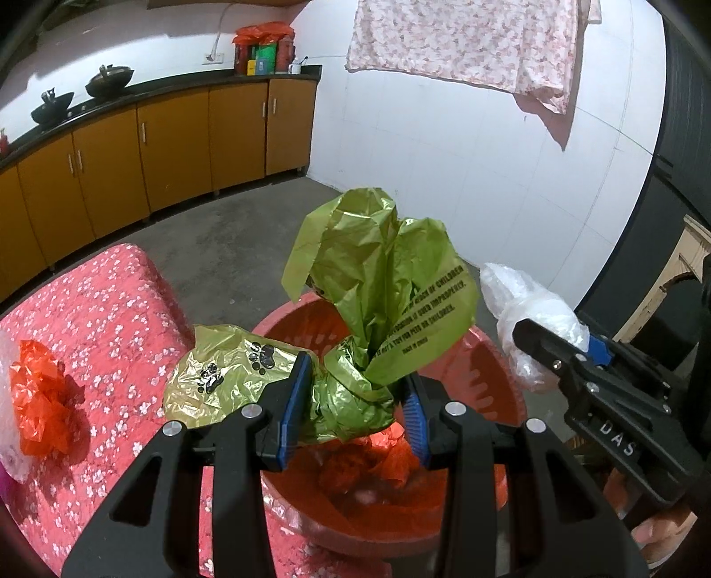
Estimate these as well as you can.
<question>Judge whether the spot at pixel column 329, row 132 lies more than 300 centimeters away from the camera.</question>
<answer>No</answer>
<question>Judge whether the spot at pixel column 261, row 186 lies more than 400 centimeters away from the camera.</question>
<answer>No</answer>
<question>Judge whether the spot at pixel column 429, row 399 lies more than 10 centimeters away from the camera.</question>
<answer>No</answer>
<question>Judge whether the spot at pixel column 448, row 263 lies more than 14 centimeters away from the camera.</question>
<answer>No</answer>
<question>Judge whether the spot at pixel column 278, row 117 lies more than 100 centimeters away from the camera.</question>
<answer>Yes</answer>
